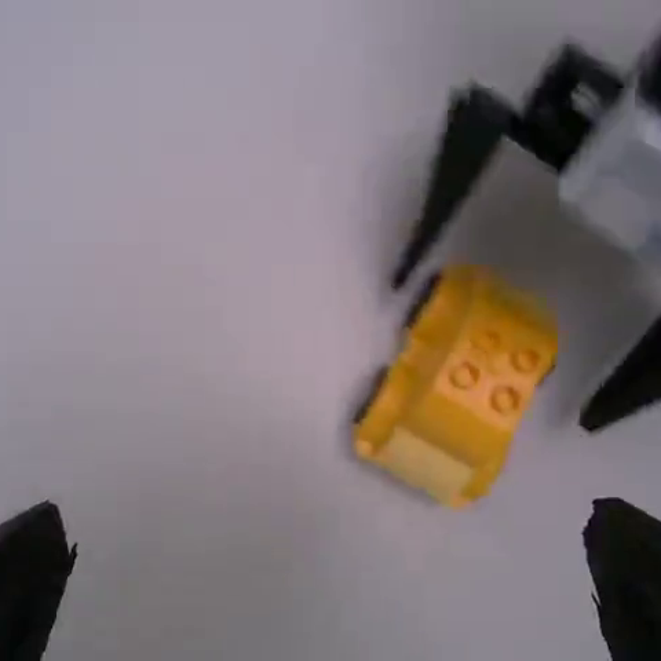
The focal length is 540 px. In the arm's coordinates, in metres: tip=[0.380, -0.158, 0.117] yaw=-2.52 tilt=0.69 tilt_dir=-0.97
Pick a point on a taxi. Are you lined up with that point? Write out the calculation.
Taxi: pixel (460, 378)
Spot straight below the gripper: (323, 490)
Gap right in the picture ≈ 0.055 m
Gap up in the picture ≈ 0.044 m
Picture right, in the arm's axes = (cos(yaw), sin(yaw)) = (cos(-2.52), sin(-2.52)) = (-0.813, -0.582)
Picture up, in the arm's axes = (-sin(yaw), cos(yaw)) = (0.582, -0.813)
Move = gap right × picture right + gap up × picture up = 0.055 × (-0.813, -0.582) + 0.044 × (0.582, -0.813) = (-0.019, -0.068) m
Goal = tip + move = (0.380, -0.158) + (-0.019, -0.068) = (0.361, -0.226) m
Distance to move = √((-0.019)² + (-0.068)²) = 0.071 m
Lined up (within 0.02 m)? 0.071 ≥ 0.02, so no
